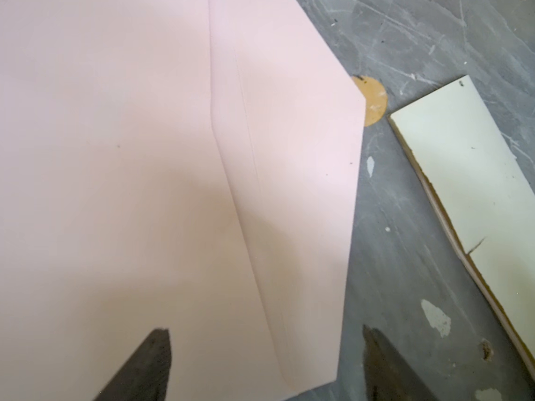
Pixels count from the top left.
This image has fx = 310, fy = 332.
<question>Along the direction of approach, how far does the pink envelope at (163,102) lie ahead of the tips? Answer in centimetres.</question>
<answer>7.5</answer>
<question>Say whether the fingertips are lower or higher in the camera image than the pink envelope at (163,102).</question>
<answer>lower</answer>
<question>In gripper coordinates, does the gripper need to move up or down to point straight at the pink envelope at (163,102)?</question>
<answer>up</answer>
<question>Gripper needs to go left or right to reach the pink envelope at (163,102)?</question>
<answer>left</answer>
